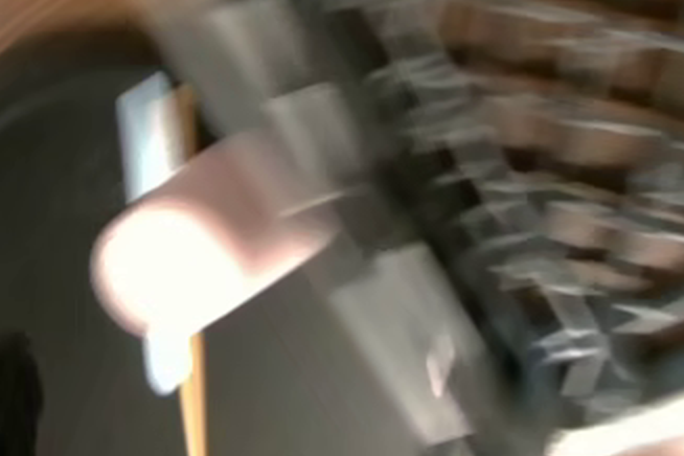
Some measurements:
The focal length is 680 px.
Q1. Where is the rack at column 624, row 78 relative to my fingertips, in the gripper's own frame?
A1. 3.9 inches right, 1.0 inches down, 7.8 inches forward.

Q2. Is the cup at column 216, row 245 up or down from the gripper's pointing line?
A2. Down.

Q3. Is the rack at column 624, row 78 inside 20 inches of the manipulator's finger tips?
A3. Yes.

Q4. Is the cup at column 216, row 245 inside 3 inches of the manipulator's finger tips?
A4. No.

